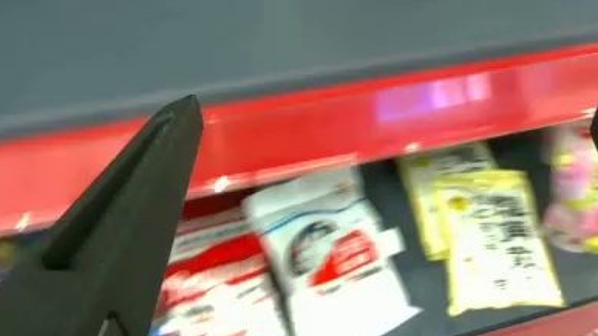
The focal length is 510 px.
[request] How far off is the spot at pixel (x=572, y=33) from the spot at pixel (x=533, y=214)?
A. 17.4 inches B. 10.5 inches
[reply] A. 17.4 inches
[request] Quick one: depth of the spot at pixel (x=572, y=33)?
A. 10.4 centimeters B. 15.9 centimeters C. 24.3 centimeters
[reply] C. 24.3 centimeters
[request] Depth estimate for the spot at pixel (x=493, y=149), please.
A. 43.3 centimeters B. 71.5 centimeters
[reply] B. 71.5 centimeters
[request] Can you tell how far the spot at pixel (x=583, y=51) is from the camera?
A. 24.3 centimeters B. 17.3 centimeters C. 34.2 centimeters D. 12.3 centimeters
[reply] A. 24.3 centimeters
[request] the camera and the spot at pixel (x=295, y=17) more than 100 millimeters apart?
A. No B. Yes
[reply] B. Yes
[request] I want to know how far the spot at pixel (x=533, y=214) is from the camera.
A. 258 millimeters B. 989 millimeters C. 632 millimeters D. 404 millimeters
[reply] C. 632 millimeters
